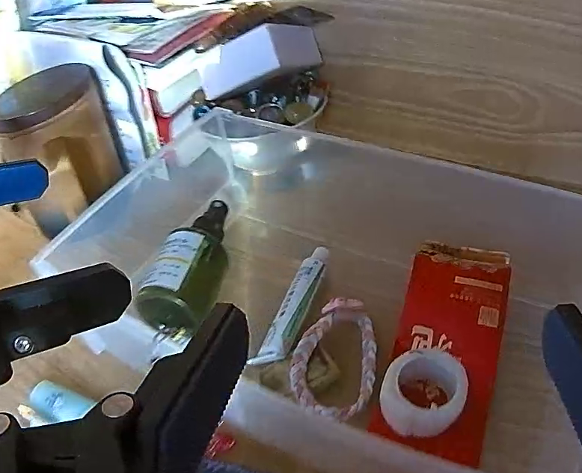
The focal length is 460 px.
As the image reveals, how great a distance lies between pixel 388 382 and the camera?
0.193 meters

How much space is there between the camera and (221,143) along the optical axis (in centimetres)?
31.5

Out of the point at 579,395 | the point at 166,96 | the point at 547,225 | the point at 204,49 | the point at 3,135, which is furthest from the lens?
the point at 166,96

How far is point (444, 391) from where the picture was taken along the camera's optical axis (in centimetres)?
19.3

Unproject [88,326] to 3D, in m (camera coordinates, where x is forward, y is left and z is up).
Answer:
(0.127, 0.061, -0.027)

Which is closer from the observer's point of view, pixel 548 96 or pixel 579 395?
pixel 579 395

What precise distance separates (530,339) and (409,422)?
0.315 feet

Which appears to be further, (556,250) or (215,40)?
(215,40)

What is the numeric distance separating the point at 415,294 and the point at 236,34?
0.713ft

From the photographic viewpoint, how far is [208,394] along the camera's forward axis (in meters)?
0.090

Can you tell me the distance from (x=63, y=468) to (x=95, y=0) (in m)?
0.432

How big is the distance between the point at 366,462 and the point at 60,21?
0.383 metres

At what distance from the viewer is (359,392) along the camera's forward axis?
22.0cm

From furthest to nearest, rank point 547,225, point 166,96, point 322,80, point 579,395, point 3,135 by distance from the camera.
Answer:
1. point 322,80
2. point 166,96
3. point 3,135
4. point 547,225
5. point 579,395

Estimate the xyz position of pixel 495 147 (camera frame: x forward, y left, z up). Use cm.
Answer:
(33.4, -16.0, 7.0)

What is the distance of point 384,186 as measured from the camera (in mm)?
265

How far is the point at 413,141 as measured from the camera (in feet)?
1.208

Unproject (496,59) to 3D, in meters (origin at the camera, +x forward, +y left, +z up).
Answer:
(0.291, -0.145, 0.128)

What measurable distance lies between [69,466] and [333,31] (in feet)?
1.148

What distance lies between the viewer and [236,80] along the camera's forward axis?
1.068 ft

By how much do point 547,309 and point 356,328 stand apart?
0.114 meters

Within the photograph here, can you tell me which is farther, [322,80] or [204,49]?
[322,80]

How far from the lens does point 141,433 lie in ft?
0.243
